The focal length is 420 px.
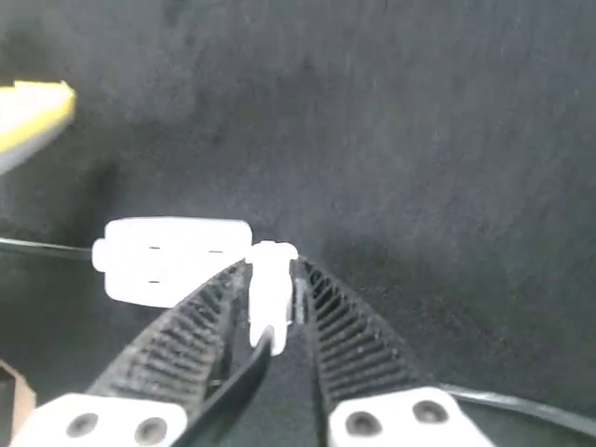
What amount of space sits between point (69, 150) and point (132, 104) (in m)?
0.031

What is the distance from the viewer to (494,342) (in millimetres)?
157

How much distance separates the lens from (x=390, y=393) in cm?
8.1

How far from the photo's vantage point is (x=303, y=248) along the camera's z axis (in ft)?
0.524

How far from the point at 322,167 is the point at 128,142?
0.243ft

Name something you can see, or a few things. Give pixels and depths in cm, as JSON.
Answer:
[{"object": "socket", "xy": [172, 259], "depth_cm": 14.4}, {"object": "plug", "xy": [270, 284], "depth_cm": 12.2}]

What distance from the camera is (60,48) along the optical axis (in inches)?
6.32

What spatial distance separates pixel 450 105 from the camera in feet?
0.498

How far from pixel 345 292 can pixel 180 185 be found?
8.2cm

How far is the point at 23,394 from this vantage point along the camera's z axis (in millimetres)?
171

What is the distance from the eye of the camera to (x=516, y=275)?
155 millimetres

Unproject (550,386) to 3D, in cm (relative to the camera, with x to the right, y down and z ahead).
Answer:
(9.5, 6.2, 15.6)

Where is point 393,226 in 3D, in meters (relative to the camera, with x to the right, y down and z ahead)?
(0.037, 0.003, 0.157)

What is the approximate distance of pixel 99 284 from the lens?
16.6cm

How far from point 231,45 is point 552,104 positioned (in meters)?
0.116
